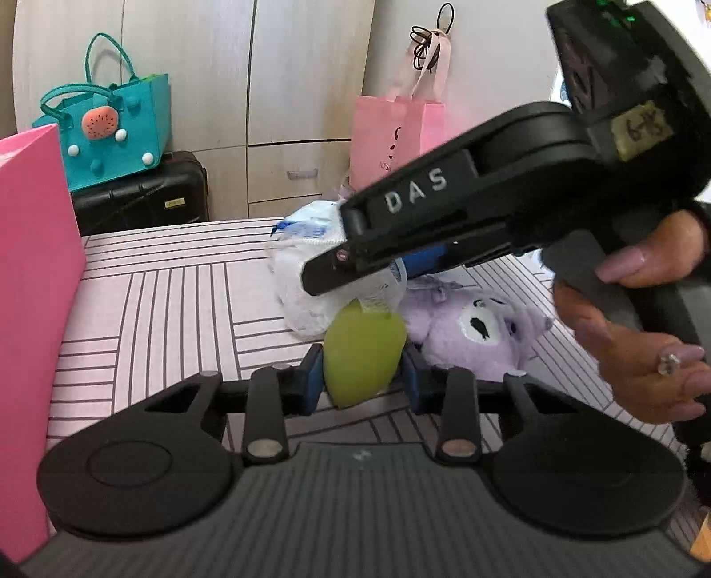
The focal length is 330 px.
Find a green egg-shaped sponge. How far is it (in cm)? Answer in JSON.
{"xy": [364, 344], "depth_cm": 13.6}
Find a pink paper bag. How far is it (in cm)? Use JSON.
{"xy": [396, 127], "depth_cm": 68.3}
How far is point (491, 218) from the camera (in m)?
0.10
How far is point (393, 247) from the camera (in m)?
0.11
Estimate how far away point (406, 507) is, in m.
0.04
